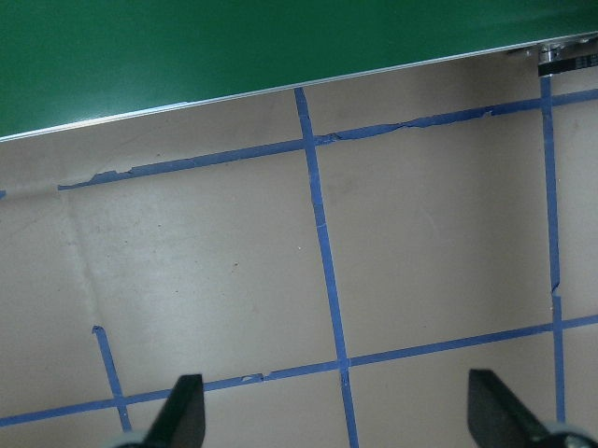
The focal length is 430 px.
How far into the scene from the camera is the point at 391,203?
441mm

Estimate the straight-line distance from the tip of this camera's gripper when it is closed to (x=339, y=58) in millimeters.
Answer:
262

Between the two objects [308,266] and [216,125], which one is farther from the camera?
[308,266]

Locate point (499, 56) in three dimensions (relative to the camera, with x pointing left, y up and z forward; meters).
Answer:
(-0.191, 0.162, 0.417)

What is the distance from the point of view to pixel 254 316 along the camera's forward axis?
0.459 metres

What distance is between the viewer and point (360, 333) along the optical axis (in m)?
0.467

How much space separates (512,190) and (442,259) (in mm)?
99

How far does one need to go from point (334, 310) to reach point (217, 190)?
0.175 meters

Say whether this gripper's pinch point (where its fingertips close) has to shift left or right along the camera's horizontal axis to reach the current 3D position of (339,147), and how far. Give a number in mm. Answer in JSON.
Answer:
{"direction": "right", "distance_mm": 26}

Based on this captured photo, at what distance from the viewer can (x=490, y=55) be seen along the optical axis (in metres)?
0.417

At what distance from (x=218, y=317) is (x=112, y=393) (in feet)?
0.473

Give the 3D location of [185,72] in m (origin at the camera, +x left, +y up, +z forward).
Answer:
(0.091, 0.120, 0.342)

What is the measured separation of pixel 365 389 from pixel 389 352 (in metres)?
0.050

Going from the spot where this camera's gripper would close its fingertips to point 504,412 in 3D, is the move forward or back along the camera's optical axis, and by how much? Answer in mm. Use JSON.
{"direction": "back", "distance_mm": 41}

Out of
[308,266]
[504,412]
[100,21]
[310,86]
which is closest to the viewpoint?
[504,412]

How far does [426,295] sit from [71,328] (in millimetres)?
375

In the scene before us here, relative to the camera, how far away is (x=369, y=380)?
47.8 cm

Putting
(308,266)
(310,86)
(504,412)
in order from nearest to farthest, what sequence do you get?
(504,412) < (310,86) < (308,266)

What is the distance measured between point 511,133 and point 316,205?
0.679 ft

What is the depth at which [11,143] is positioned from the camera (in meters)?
0.416

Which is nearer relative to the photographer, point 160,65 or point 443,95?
point 160,65

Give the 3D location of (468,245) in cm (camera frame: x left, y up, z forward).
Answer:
(-17.4, -2.2, 45.3)

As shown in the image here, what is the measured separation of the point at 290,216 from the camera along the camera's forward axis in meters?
0.440

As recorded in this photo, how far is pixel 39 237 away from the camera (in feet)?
1.425

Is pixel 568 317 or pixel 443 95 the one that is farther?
pixel 568 317

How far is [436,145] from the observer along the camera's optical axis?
431 mm

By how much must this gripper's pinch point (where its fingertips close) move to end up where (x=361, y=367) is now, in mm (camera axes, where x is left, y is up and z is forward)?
(-54, -99, 314)
